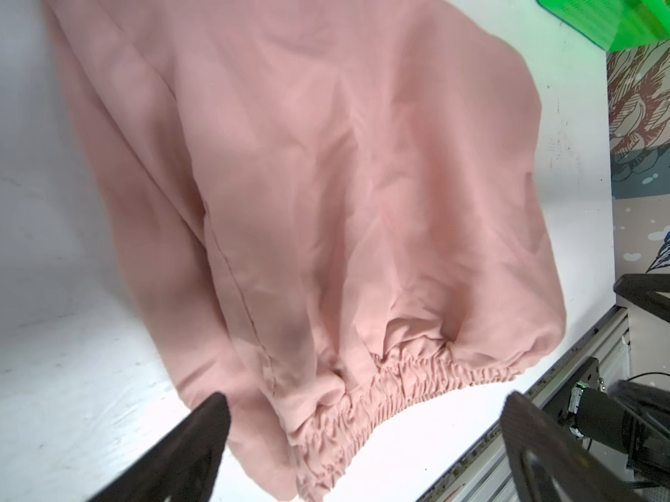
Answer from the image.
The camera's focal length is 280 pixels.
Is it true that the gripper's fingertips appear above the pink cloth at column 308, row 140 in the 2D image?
no
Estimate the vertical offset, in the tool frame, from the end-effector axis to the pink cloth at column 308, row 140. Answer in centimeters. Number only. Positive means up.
6.7
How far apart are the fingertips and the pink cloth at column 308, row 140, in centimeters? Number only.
11.6
